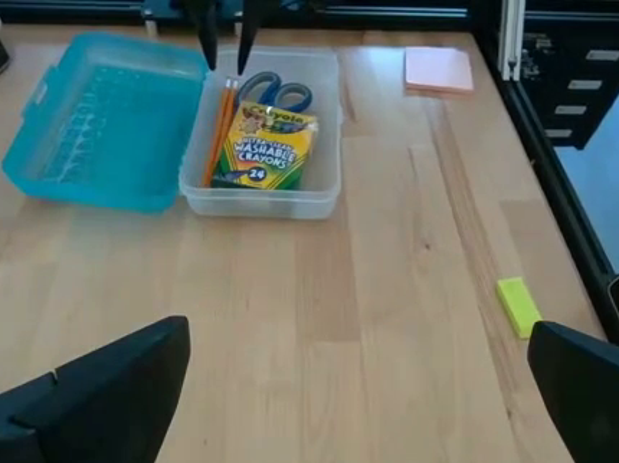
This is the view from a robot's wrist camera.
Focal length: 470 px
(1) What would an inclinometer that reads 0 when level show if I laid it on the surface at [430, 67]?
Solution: ~0°
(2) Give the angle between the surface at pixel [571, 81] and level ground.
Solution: ~88°
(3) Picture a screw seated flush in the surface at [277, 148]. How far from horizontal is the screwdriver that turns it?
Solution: ~87°
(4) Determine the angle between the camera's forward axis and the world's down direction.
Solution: ~40°
